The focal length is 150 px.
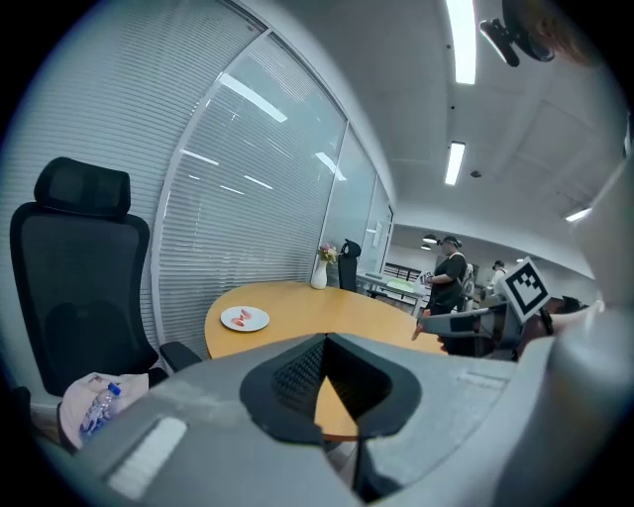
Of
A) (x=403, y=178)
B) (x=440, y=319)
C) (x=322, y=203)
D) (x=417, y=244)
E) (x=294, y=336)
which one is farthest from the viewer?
(x=417, y=244)

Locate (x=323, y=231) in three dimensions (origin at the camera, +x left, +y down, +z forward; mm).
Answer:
(-32, -211, 1269)

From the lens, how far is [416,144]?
210.5cm

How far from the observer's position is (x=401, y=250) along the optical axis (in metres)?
4.06

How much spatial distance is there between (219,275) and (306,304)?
476 millimetres

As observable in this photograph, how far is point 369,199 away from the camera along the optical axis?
6.592 ft

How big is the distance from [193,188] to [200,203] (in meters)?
0.07

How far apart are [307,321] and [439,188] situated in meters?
4.43

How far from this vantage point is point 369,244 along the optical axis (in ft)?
7.54

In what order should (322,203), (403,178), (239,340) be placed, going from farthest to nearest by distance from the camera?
(403,178)
(322,203)
(239,340)

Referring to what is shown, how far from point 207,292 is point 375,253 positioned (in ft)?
8.79

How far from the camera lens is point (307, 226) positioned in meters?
1.12

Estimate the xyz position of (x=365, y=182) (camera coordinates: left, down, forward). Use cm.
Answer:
(-58.6, -94.8, 177.7)

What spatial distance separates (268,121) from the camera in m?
0.67

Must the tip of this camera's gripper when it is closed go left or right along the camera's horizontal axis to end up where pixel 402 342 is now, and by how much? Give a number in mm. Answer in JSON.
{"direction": "right", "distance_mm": 295}

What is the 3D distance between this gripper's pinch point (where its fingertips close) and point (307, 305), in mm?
589

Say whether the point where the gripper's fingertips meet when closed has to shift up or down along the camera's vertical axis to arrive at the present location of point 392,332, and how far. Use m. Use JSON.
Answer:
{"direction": "down", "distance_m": 0.257}

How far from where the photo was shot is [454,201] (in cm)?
286.0

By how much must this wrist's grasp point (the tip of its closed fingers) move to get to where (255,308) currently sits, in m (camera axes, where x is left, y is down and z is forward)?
(0.243, 0.139, 0.391)

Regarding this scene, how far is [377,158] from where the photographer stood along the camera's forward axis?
196.9 centimetres

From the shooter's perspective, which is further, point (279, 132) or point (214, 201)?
point (279, 132)

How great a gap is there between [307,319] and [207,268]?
1.787ft

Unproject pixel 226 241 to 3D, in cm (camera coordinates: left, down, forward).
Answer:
(47.5, -7.4, 68.6)

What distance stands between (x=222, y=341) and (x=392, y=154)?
11.760 ft

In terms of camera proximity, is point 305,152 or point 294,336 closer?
point 294,336

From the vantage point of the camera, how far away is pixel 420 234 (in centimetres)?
380.6

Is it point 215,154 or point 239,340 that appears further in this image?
point 215,154
